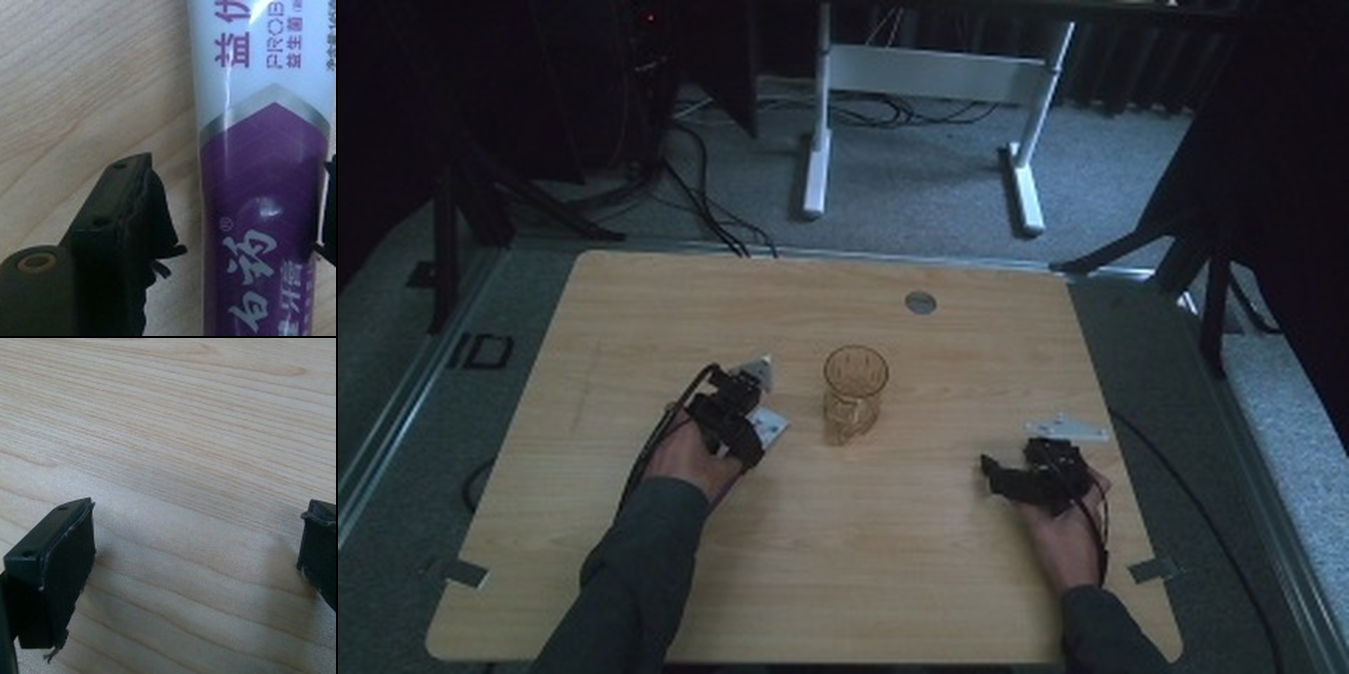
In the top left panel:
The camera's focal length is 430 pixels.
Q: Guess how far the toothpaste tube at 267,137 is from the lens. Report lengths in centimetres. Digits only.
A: 10
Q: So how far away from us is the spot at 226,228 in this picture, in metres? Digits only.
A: 0.10
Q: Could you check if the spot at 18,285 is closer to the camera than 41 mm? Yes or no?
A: no
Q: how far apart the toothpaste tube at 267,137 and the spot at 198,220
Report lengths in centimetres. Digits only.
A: 4
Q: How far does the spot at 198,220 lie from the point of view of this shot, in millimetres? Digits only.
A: 126
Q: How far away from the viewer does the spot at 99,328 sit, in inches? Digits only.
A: 3
